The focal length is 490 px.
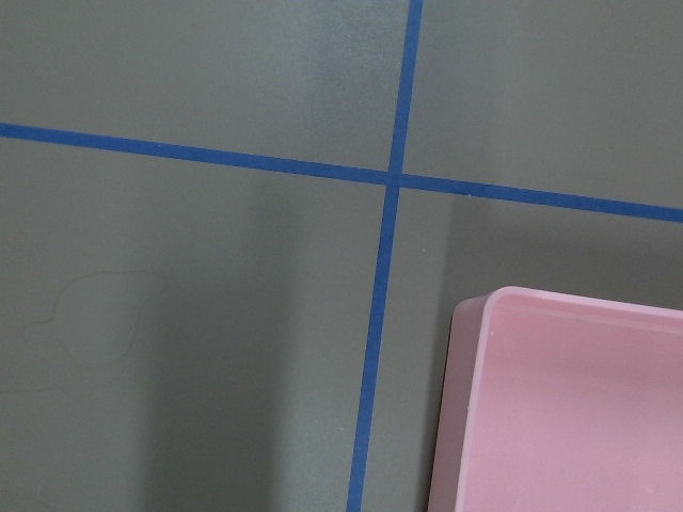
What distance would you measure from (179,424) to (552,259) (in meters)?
0.294

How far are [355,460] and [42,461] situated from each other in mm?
222

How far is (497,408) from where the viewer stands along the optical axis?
352mm

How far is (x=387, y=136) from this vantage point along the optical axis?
14.37 inches

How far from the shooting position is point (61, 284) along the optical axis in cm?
35.5

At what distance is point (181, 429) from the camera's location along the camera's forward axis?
35.1cm

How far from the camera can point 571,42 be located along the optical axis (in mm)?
371

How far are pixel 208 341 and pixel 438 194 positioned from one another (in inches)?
7.79

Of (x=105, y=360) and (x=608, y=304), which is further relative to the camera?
(x=105, y=360)

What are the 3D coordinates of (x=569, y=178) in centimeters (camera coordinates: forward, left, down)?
(36.5, -16.8, -5.6)

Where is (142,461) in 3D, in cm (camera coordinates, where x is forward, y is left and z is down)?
(34.9, 14.2, 14.7)

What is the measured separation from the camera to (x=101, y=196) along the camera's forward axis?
0.359 m

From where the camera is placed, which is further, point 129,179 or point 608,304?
point 129,179

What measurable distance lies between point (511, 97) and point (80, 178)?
32.3cm

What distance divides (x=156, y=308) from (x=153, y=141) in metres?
0.123

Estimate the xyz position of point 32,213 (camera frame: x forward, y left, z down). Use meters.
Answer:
(0.358, 0.225, -0.029)

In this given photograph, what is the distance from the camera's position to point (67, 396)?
35.1 centimetres

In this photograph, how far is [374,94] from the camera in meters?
0.366

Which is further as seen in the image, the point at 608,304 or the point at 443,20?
the point at 443,20

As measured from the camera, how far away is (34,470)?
0.347 m

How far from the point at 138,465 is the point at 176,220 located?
17.6 centimetres
